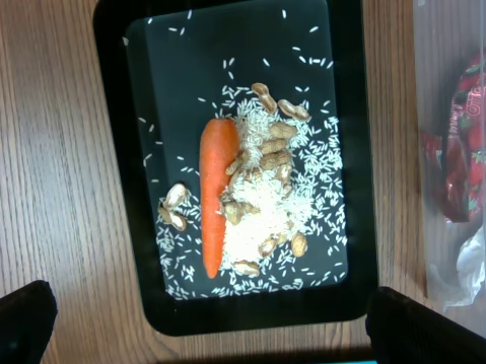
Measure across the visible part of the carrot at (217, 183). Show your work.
Physical size ~ 13.5 cm
Edges: (213, 277), (220, 120)
Size in the image = sqrt((220 - 213)**2 + (277 - 120)**2) = 157 px
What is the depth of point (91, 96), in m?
0.281
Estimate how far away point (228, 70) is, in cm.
27.0
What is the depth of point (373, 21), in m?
0.261
